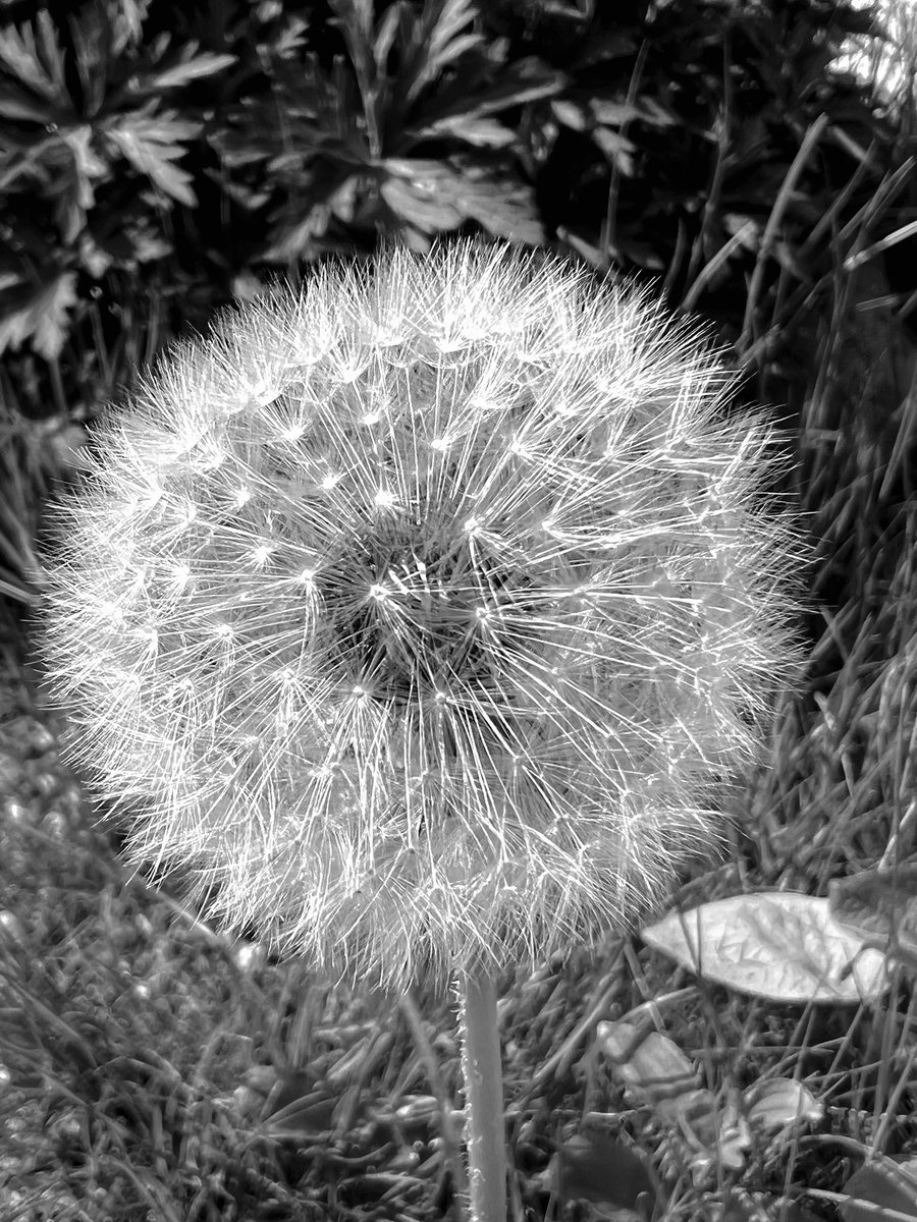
Hey, how wide's the dandelion clock sphere? Use centimetres. Roughly is fine. Format: JSON
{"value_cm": 5}
Tell me the distance from the camera to the dandelion clock sphere. Use centimetres. Roughly is fine. Format: JSON
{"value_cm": 14}
